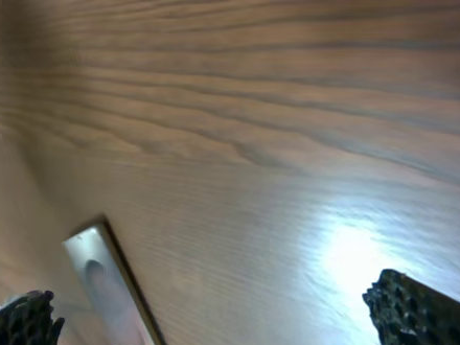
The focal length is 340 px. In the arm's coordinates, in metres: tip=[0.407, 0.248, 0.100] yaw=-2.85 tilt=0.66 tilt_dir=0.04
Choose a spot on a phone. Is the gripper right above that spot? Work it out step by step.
Phone: at (92, 247)
Going straight down, the gripper lands at: (323, 210)
Offset right in the image ≈ -0.200 m
Offset up in the image ≈ -0.078 m
Image right, in the arm's axes = (cos(yaw), sin(yaw)) = (cos(-2.85), sin(-2.85)) = (-0.958, -0.287)
Image up, in the arm's axes = (-sin(yaw), cos(yaw)) = (0.287, -0.958)
Move = offset right × image right + offset up × image up = -0.200 × (-0.958, -0.287) + (-0.078) × (0.287, -0.958) = (0.169, 0.132) m
New position = tip + move = (0.407, 0.248) + (0.169, 0.132) = (0.576, 0.380) m
Length of the move = √(0.169² + 0.132²) = 0.214 m
Lined up (within 0.02 m)? 0.214 ≥ 0.02, so no
